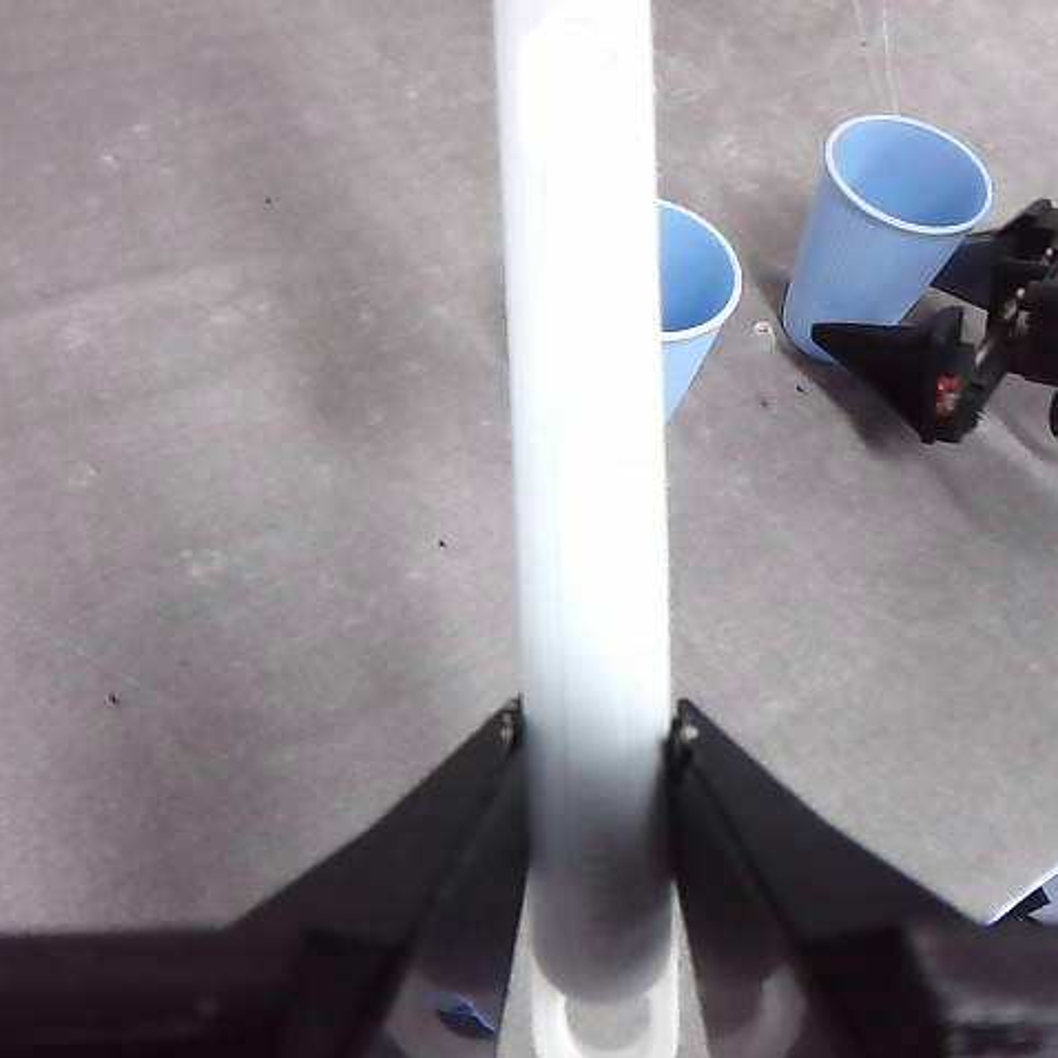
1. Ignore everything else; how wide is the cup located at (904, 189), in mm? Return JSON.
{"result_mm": 68}
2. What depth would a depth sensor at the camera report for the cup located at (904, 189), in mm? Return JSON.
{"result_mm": 512}
